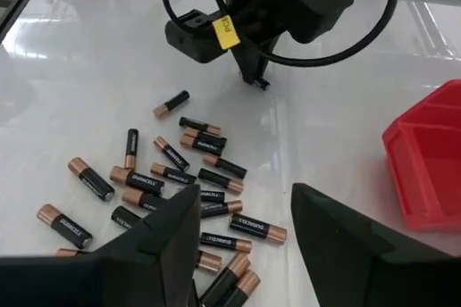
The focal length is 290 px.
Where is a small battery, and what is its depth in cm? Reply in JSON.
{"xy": [48, 215], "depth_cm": 23.6}
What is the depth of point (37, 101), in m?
0.307
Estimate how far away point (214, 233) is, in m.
0.252
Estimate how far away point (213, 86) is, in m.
0.336
